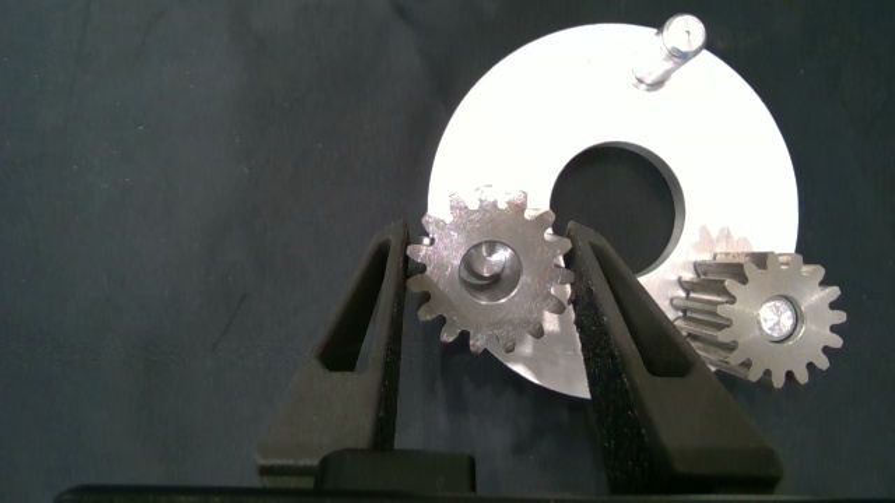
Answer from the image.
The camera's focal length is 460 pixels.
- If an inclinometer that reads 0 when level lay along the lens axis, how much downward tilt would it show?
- 87°
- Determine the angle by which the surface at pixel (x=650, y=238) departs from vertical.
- 90°
